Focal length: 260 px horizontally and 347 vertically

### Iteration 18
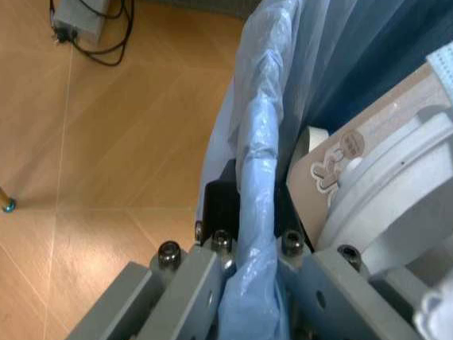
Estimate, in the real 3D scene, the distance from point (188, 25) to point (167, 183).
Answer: about 46.5 cm
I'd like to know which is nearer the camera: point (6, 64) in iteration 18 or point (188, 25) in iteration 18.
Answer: point (6, 64) in iteration 18

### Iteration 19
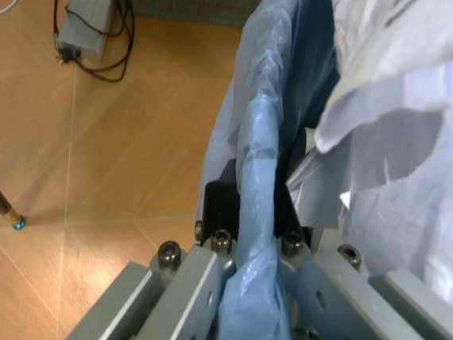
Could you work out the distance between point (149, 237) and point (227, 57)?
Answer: about 58.9 cm
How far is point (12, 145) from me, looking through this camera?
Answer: about 76.8 cm
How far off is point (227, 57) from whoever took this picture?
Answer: about 101.8 cm
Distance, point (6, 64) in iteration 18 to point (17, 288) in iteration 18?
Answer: about 51.1 cm

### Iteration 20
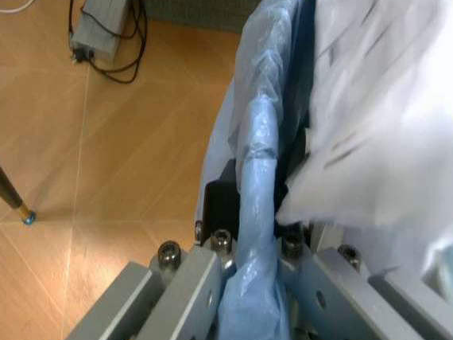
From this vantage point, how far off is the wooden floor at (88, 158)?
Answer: about 81.4 cm
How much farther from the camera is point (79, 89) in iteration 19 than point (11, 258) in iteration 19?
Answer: about 16.2 cm
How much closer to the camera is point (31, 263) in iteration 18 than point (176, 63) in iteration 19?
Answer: 27.9 cm

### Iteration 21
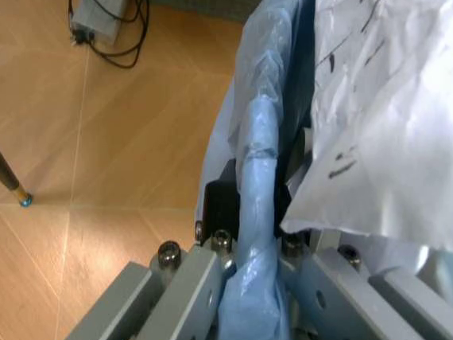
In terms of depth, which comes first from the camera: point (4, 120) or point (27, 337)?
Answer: point (27, 337)

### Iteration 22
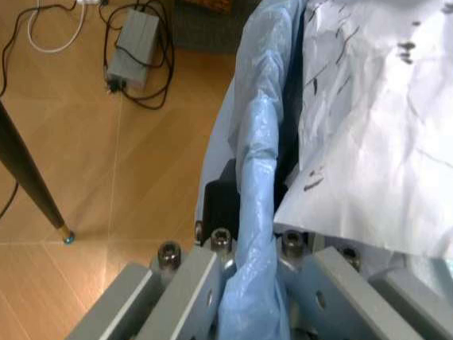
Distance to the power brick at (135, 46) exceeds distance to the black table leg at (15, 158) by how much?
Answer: about 49.7 cm
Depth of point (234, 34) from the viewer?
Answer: about 102.3 cm
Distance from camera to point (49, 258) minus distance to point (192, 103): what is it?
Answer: about -23.3 cm
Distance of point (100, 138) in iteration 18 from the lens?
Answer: about 80.5 cm
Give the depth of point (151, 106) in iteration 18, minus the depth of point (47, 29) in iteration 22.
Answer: -13.1 cm
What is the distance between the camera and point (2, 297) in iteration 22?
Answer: about 71.2 cm
